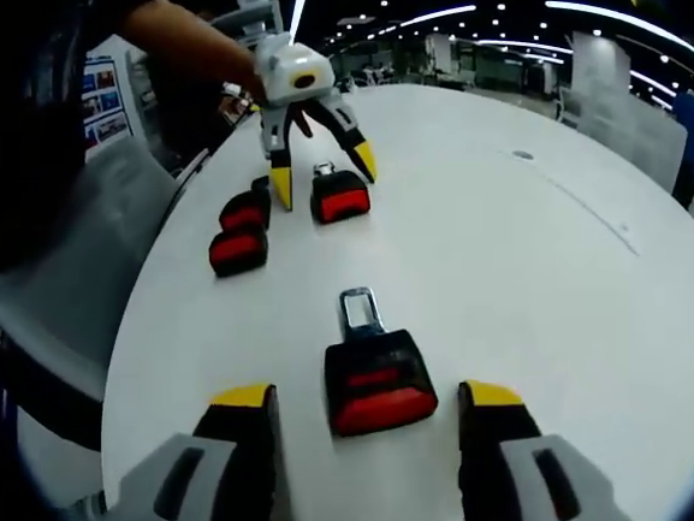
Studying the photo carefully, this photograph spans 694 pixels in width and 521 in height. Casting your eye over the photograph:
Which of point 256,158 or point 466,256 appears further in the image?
point 256,158

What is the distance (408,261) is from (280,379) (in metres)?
0.122

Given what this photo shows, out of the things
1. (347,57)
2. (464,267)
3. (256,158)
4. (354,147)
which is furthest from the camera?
(347,57)

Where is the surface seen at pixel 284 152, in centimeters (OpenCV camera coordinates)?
(-6.9, -11.9, 25.6)

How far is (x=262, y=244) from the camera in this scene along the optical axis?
203 millimetres

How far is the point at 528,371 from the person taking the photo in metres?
0.109

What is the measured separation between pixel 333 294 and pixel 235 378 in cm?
8.9

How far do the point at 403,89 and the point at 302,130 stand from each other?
1141 millimetres

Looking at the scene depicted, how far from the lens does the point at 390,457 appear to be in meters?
0.094

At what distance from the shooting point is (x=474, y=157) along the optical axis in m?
0.329

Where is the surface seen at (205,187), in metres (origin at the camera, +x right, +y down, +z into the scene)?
(-0.261, -0.138, 0.403)

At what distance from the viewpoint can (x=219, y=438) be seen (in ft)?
0.200

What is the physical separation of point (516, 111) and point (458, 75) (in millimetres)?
4932

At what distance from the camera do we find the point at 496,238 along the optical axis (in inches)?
7.60

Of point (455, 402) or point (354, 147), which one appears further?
point (354, 147)

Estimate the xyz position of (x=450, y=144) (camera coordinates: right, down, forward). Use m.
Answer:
(0.172, -0.198, 0.374)

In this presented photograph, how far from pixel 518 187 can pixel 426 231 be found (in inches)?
6.48

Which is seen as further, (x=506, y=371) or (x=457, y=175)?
(x=457, y=175)

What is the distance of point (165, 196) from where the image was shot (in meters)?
0.370

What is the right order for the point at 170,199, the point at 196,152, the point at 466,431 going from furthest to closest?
1. the point at 196,152
2. the point at 170,199
3. the point at 466,431

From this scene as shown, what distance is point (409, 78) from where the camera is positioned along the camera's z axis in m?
4.213

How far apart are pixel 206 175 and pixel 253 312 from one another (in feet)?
1.416

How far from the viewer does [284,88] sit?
21.0cm
